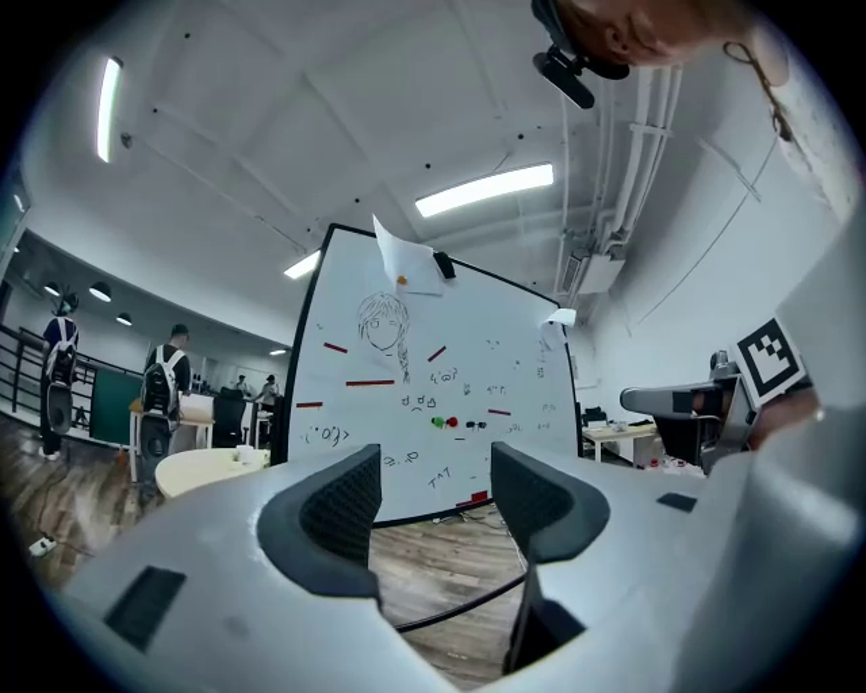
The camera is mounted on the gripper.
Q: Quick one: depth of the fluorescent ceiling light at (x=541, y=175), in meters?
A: 1.263 m
